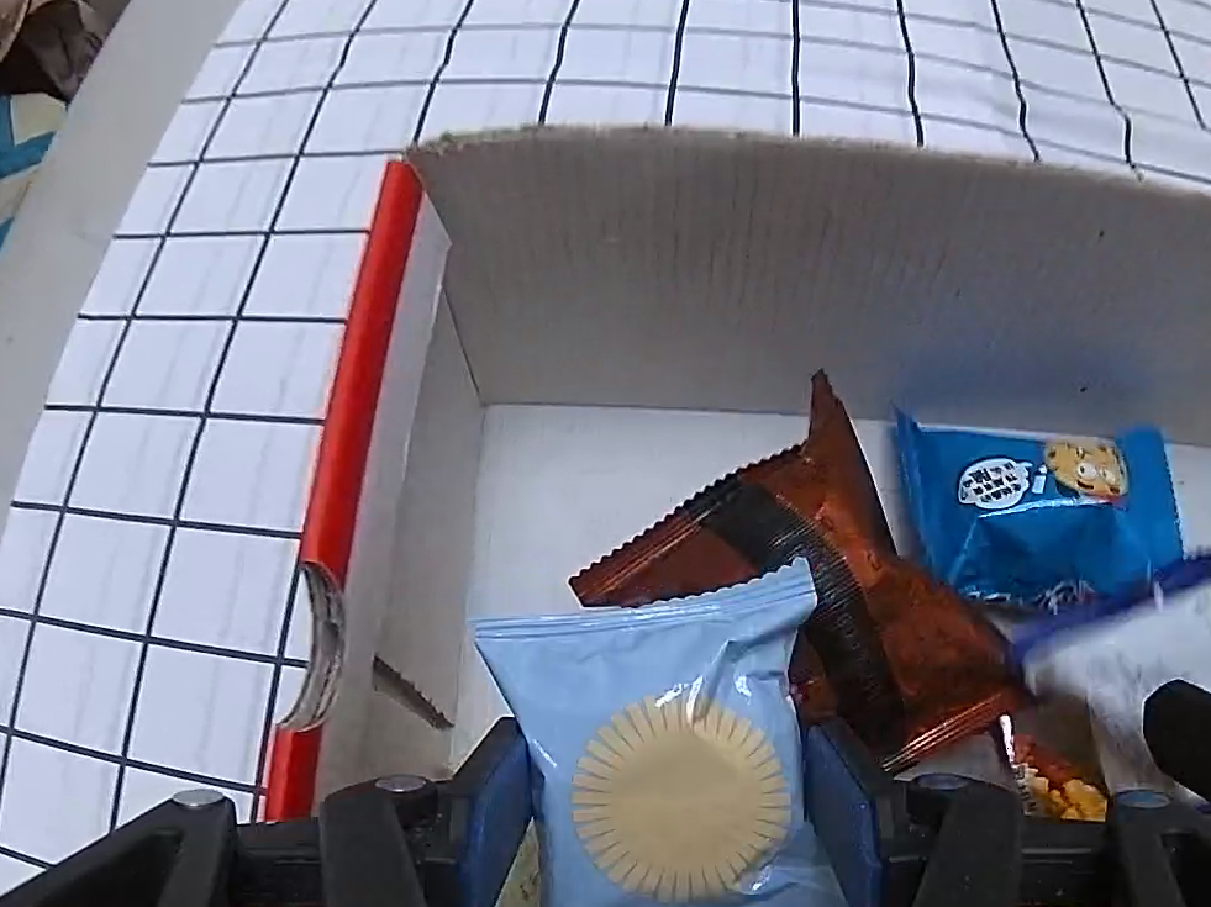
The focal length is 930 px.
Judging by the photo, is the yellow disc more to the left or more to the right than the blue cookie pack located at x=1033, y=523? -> left
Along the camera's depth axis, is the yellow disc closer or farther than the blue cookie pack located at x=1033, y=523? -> closer
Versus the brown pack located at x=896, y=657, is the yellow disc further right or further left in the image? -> left
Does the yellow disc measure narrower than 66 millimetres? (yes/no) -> yes
